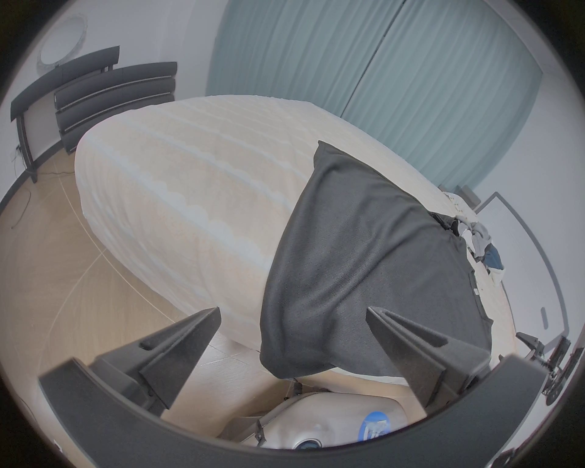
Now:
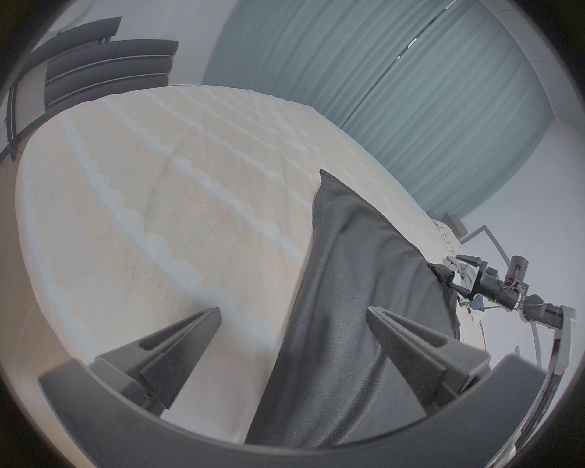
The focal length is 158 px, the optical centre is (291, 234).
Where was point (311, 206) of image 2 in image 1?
[313, 158]
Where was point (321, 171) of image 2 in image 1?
[319, 141]
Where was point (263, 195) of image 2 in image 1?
[279, 151]
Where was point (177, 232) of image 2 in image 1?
[233, 162]
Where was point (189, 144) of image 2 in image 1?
[227, 128]
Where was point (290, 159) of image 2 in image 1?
[295, 135]
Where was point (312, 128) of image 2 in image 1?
[311, 118]
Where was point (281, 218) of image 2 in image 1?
[292, 161]
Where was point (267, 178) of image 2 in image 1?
[280, 144]
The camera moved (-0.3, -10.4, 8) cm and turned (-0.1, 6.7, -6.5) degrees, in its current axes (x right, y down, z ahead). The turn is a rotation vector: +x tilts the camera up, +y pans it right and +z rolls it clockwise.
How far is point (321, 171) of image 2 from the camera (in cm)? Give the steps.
Match in image 1: (319, 141)
Lens distortion: too large to triangulate
Depth ~ 27.8 cm
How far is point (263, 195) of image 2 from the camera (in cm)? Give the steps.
Match in image 1: (279, 151)
Lens distortion: too large to triangulate
Depth ~ 17.1 cm
